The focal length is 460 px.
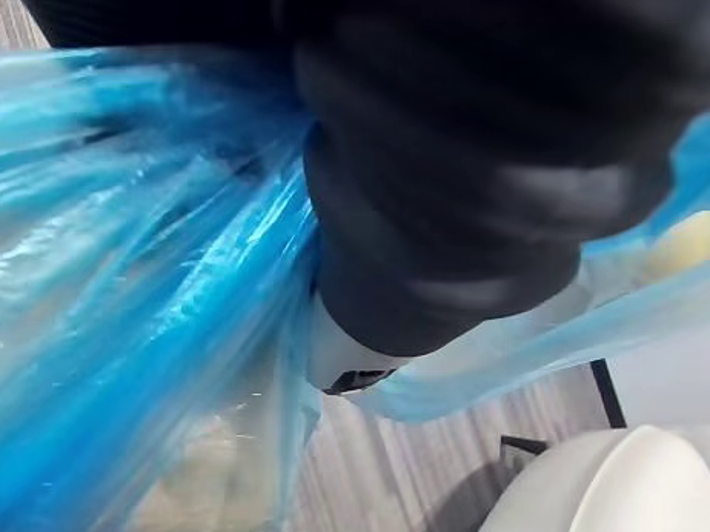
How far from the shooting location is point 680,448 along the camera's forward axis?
894 mm

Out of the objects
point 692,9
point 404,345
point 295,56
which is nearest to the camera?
point 692,9

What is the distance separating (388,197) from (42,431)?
0.083 metres

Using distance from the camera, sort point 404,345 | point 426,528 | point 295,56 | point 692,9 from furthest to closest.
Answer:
point 426,528 → point 404,345 → point 295,56 → point 692,9

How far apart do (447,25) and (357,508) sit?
0.905 meters

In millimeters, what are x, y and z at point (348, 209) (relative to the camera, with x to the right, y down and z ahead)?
(-1, -8, 70)

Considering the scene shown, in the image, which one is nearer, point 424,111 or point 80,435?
point 424,111

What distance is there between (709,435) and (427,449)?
55.4 centimetres

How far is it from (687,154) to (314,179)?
12.9cm

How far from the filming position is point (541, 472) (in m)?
0.853

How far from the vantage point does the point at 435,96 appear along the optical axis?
0.166 ft

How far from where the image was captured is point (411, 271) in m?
0.071

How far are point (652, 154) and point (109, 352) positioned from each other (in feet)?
0.304

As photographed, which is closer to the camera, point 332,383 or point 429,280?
point 429,280

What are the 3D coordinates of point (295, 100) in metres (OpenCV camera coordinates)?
(-0.011, -0.030, 0.088)

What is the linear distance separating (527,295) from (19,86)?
102 mm

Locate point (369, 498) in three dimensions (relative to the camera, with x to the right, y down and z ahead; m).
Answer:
(0.028, 0.437, 0.846)

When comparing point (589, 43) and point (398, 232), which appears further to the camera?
point (398, 232)

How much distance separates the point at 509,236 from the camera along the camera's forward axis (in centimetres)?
5.9

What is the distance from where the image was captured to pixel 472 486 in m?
1.041

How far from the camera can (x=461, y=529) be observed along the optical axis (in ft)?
3.221

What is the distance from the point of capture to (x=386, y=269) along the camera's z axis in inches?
2.88

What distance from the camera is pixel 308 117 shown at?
8.9cm
